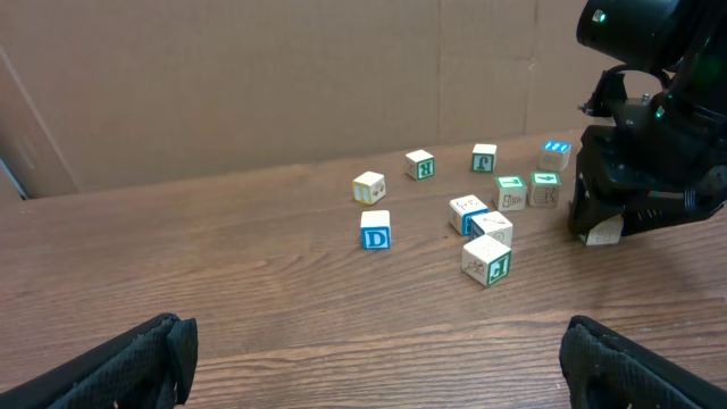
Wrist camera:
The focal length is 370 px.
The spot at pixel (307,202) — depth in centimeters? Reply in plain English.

Depth: 49.7 centimeters.

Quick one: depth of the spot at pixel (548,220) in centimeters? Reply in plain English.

40.1 centimeters or so.

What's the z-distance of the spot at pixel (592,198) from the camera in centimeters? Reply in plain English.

Somewhere near 31.1 centimeters.

